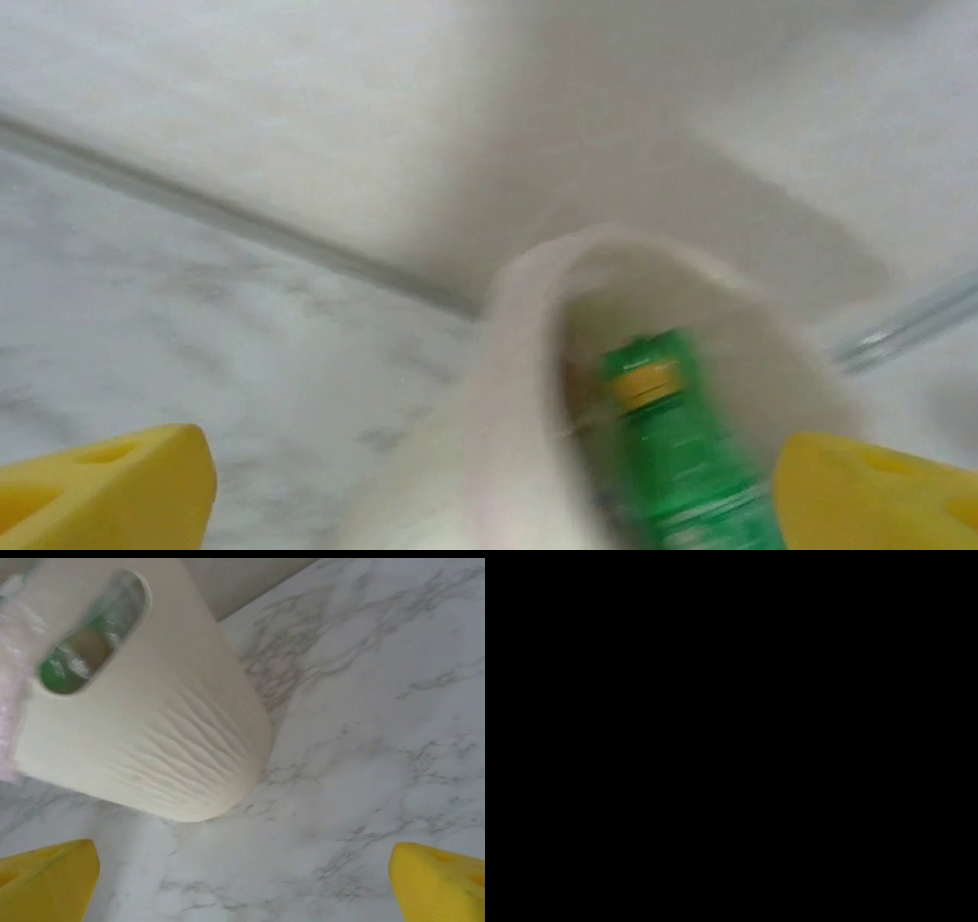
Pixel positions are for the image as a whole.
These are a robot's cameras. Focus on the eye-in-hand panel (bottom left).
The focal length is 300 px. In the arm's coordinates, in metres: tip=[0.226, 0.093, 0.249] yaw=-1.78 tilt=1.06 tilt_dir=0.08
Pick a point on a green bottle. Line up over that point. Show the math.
Green bottle: pixel (54, 672)
Going straight down, the gripper lands at: (363, 905)
Error right in the picture: about -0.102 m
Error up in the picture: about 0.101 m
Picture right, in the arm's axes = (cos(yaw), sin(yaw)) = (cos(-1.78), sin(-1.78)) = (-0.208, -0.978)
Picture up, in the arm's axes = (-sin(yaw), cos(yaw)) = (0.978, -0.208)
Move = error right * picture right + error up * picture up = -0.102 * (-0.208, -0.978) + 0.101 * (0.978, -0.208) = (0.120, 0.079) m
Goal = tip + move = (0.226, 0.093) + (0.120, 0.079) = (0.346, 0.172) m
Distance to move = sqrt(0.120^2 + 0.079^2) = 0.144 m
Lined up to begin with (within 0.02 m)? 0.144 >= 0.02, so no
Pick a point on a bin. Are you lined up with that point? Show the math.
Bin: pixel (152, 731)
Going straight down, the gripper lands at: (363, 905)
Error right in the picture: about -0.108 m
Error up in the picture: about 0.113 m
Picture right, in the arm's axes = (cos(yaw), sin(yaw)) = (cos(-1.78), sin(-1.78)) = (-0.208, -0.978)
Picture up, in the arm's axes = (-sin(yaw), cos(yaw)) = (0.978, -0.208)
Move = error right * picture right + error up * picture up = -0.108 * (-0.208, -0.978) + 0.113 * (0.978, -0.208) = (0.133, 0.082) m
Goal = tip + move = (0.226, 0.093) + (0.133, 0.082) = (0.359, 0.175) m
Distance to move = sqrt(0.133^2 + 0.082^2) = 0.156 m
Lined up (within 0.02 m)? 0.156 >= 0.02, so no
